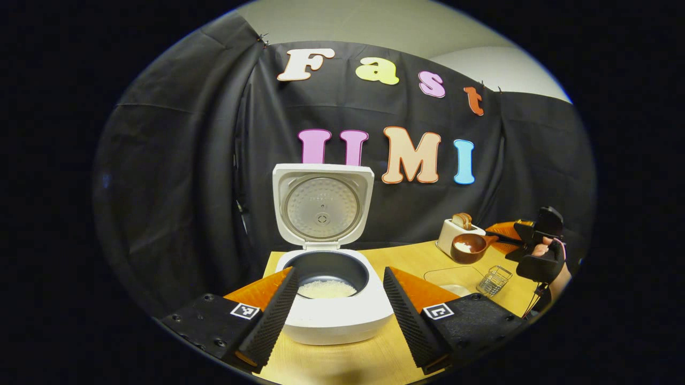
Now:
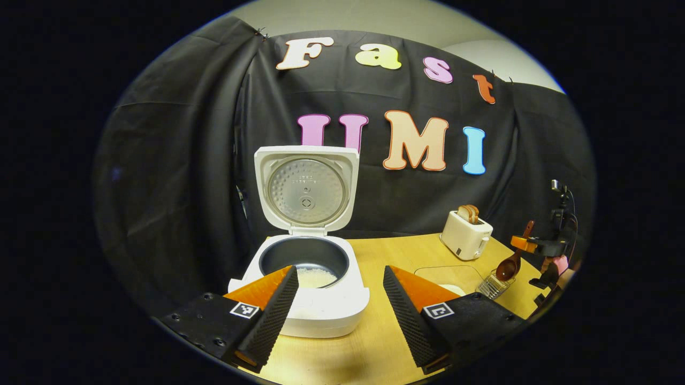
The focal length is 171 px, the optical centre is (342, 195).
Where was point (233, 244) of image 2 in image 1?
[235, 259]
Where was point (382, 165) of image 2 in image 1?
[381, 179]
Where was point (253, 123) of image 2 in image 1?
[255, 136]
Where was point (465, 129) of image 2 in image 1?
[456, 142]
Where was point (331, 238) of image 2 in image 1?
[347, 252]
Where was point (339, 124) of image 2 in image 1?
[340, 140]
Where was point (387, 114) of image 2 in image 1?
[386, 130]
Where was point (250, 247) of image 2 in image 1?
[250, 262]
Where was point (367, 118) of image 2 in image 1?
[367, 134]
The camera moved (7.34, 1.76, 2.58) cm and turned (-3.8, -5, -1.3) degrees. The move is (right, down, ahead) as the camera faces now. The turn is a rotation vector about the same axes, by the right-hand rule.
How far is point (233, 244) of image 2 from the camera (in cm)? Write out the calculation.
Same point in image 1: (235, 259)
Lens distortion: too large to triangulate
Depth ≈ 63.7 cm
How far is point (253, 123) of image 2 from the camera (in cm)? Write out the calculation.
Same point in image 1: (255, 136)
Lens distortion: too large to triangulate
Depth ≈ 60.6 cm
